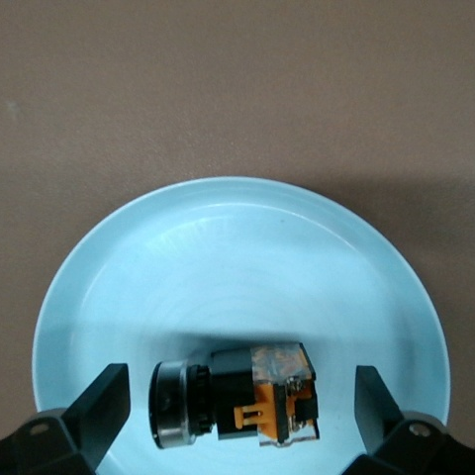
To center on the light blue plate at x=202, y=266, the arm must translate left.
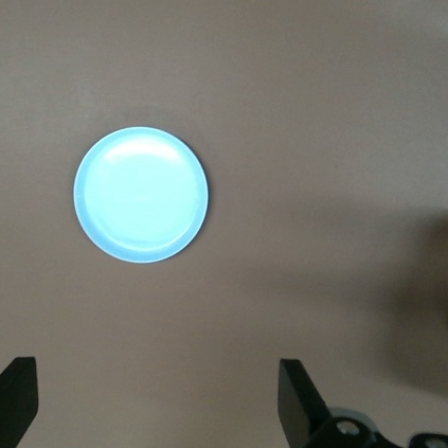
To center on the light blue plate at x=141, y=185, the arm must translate left.
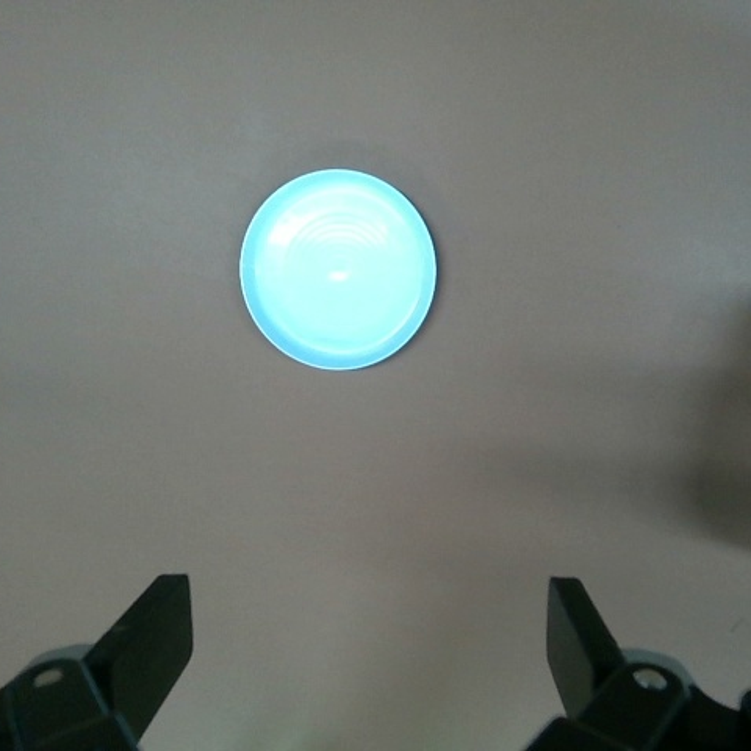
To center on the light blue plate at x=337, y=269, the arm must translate left.
